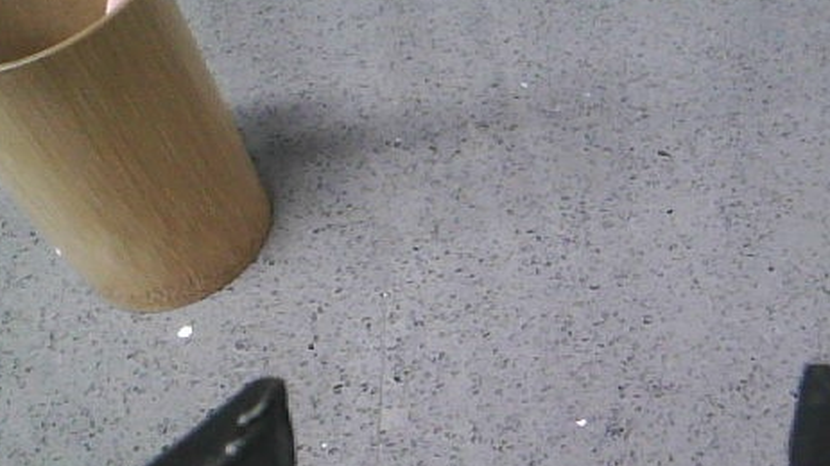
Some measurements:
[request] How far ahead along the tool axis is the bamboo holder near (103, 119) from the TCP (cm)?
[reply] ~17.2 centimetres
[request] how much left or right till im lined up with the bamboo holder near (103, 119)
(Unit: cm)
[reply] 14.2 centimetres left
